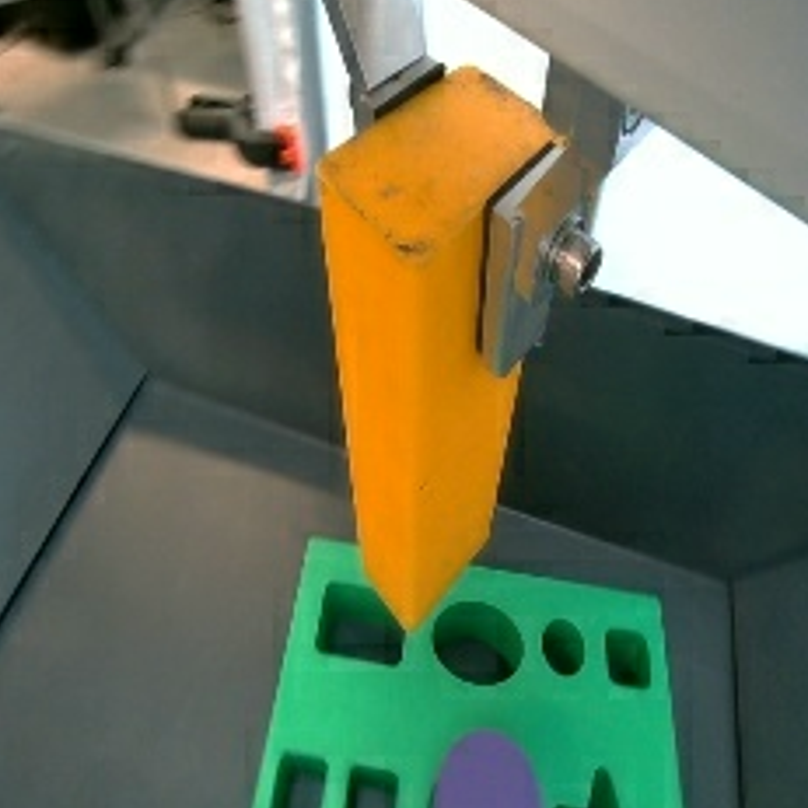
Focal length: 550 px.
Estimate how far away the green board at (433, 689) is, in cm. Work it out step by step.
Actual span ≈ 22.7 cm
Endpoints: (281, 689), (666, 689)
Span in pixels = 666 - 281 = 385 px
Distance from the camera = focal length × actual span / span in pixels = 550 × 22.7 / 385 = 32.4 cm
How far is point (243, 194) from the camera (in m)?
0.371
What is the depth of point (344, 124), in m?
0.439
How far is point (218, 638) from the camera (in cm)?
37.4
